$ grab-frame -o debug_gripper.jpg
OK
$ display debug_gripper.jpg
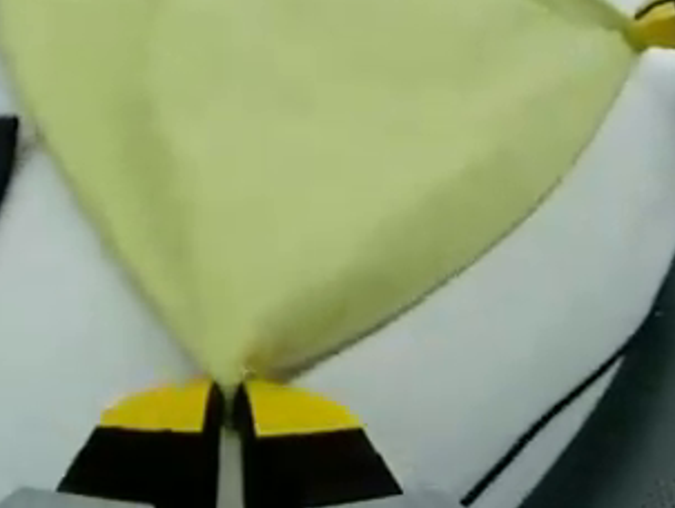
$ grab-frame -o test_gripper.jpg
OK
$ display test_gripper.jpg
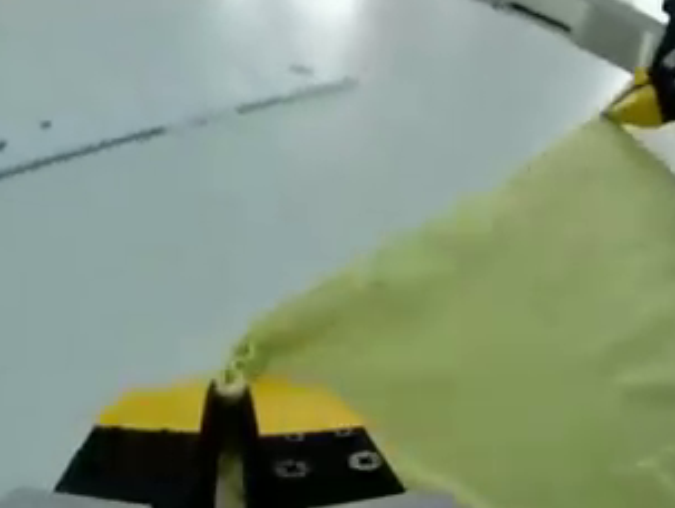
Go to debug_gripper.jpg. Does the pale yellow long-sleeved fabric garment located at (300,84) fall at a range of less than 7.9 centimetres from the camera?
No

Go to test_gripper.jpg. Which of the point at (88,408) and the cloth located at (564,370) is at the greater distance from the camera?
The cloth located at (564,370) sits farther back.

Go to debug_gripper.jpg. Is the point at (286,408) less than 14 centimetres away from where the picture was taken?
Yes

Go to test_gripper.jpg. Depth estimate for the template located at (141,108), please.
About 27.5 centimetres.

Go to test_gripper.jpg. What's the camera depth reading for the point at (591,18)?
Somewhere near 163.0 centimetres.

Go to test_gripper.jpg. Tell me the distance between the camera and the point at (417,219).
Somewhere near 23.7 centimetres.

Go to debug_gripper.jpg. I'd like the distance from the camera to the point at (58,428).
I'd say 11.4 centimetres.

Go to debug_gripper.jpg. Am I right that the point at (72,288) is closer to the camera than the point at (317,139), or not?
Yes

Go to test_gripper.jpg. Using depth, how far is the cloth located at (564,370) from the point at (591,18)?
They're about 203.4 centimetres apart.

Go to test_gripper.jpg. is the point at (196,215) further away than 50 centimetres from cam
No

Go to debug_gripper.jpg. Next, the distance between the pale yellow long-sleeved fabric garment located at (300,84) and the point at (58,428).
14.5 centimetres

